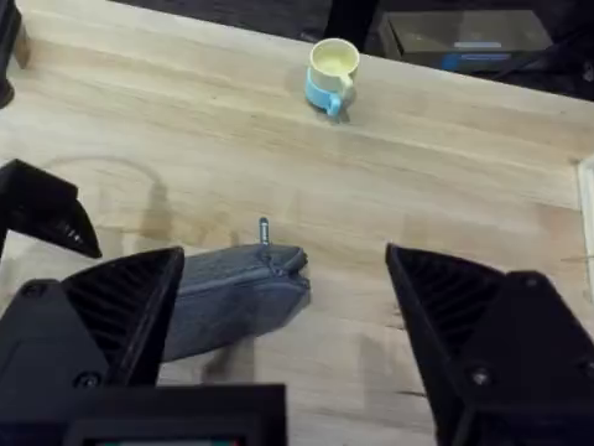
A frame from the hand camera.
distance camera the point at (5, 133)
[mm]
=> Around 487mm
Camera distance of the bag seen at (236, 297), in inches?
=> Around 14.5in
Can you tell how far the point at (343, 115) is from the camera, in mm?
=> Around 566mm
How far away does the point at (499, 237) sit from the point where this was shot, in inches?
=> Around 20.8in
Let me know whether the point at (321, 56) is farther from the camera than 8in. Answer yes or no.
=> Yes
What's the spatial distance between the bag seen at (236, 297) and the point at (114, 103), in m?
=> Around 0.304m
